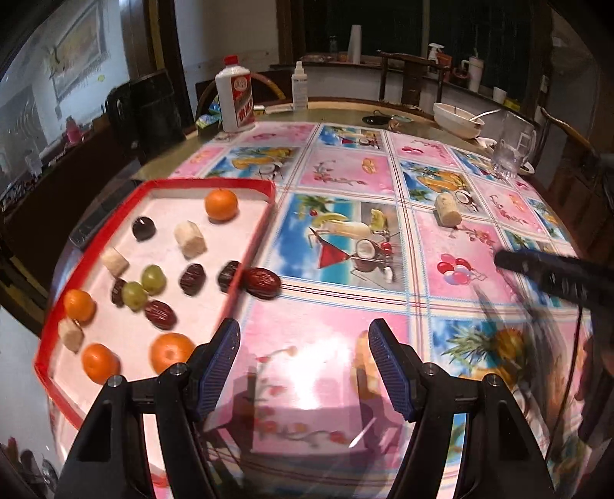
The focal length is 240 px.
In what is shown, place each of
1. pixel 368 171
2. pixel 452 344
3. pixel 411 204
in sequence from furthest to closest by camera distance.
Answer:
1. pixel 368 171
2. pixel 411 204
3. pixel 452 344

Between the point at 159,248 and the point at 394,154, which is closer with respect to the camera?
the point at 159,248

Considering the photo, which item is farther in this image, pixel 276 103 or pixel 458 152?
pixel 276 103

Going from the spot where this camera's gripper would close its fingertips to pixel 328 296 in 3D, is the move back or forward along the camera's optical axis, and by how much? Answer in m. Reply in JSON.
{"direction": "forward", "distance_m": 0.062}

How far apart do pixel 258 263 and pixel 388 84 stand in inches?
58.94

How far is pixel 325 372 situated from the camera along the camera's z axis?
15.2 cm

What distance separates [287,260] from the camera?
0.22 metres

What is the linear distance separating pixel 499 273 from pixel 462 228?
0.07m

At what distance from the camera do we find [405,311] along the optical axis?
0.592 feet

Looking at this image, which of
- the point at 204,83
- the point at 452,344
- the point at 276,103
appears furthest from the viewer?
the point at 204,83

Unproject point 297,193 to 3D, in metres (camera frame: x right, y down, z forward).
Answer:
(-0.008, -0.081, 0.286)

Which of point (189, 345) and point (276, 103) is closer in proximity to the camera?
point (189, 345)

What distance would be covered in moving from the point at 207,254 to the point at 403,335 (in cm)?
19.2

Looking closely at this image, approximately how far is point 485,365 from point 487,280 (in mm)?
96

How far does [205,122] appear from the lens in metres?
0.48

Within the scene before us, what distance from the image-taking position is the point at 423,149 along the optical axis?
40.1 cm

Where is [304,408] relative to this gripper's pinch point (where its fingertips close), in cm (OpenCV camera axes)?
(0.0, 6.5, 0.5)

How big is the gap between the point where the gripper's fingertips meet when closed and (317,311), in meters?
0.06

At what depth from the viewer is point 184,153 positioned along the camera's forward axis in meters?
0.41

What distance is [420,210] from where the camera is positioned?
266mm

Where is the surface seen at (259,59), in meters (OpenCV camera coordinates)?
(-0.305, -1.367, 1.167)

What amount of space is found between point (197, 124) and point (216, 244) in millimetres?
443

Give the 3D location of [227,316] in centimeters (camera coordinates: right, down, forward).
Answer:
(-5.6, 4.2, 16.4)

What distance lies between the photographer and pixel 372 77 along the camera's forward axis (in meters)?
1.10

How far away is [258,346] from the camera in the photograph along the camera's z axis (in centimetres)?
16.5

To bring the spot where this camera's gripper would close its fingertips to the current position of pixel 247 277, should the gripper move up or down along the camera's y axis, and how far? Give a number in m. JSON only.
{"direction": "up", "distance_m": 0.020}

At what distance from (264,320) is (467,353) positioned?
0.17m
